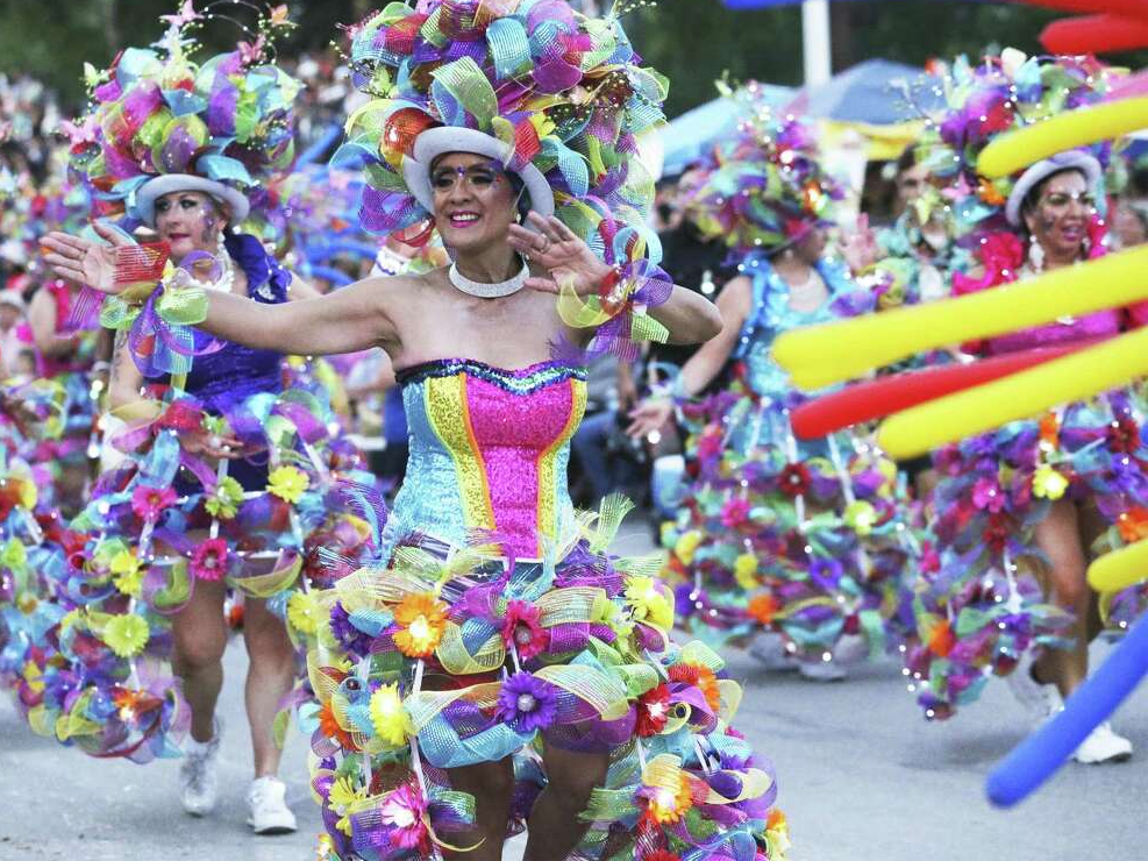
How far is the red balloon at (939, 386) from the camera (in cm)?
902.9
